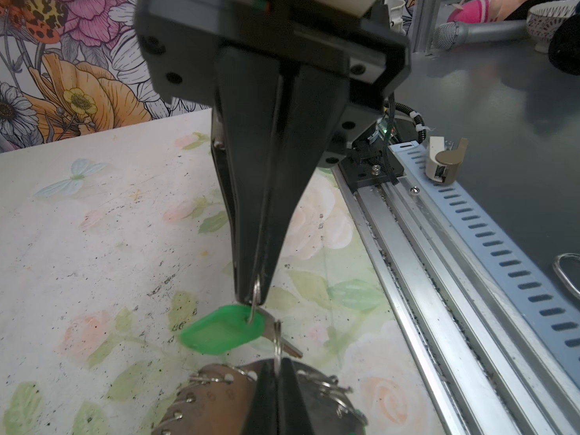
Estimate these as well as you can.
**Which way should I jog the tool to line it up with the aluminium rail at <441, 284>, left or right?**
right

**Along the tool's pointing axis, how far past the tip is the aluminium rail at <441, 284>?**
13 cm

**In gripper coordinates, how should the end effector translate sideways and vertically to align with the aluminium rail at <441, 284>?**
right by 15 cm, down by 6 cm

